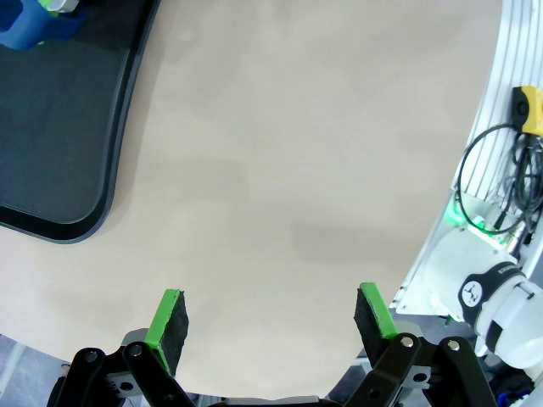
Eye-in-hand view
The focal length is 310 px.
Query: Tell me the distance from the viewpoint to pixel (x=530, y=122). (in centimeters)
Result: 36.3 cm
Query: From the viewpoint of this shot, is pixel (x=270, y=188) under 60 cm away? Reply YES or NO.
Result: YES
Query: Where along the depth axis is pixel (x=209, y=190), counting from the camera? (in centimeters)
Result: 24.5 cm
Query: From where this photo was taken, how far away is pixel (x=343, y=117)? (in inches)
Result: 9.4 in
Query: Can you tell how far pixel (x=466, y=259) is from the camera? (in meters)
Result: 0.402 m
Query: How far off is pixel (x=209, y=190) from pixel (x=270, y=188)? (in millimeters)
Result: 49 mm
